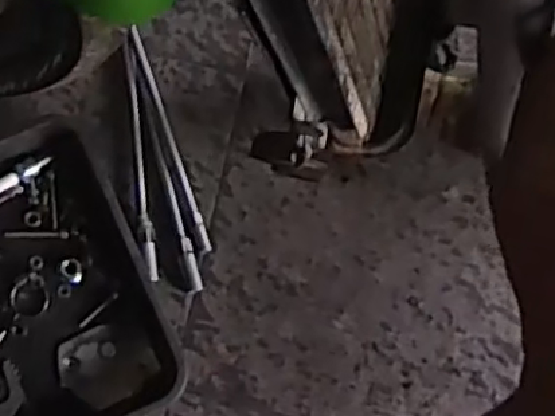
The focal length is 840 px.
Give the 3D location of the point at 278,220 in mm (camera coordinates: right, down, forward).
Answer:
(-3, 12, 781)

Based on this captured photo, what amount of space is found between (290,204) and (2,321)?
0.921 feet

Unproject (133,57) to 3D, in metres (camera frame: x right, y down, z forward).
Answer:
(-0.135, -0.139, 0.764)

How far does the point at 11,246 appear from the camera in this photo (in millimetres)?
722

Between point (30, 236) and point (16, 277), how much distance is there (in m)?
0.04

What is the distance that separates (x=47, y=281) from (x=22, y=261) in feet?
0.10

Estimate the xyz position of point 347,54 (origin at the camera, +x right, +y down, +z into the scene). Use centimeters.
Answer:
(1.8, -4.4, 24.9)

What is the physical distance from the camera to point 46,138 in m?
0.73

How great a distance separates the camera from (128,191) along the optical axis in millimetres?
753

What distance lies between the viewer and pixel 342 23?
23.6cm

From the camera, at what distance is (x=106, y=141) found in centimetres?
76.5

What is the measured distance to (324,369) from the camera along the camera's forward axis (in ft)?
2.50

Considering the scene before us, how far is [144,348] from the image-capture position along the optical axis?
74.7 cm

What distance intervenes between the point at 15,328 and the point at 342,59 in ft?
1.79

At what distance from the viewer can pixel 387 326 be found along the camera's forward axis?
0.78 m

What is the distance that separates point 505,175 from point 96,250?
49.0 cm

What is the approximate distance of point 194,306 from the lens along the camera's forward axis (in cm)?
75.0
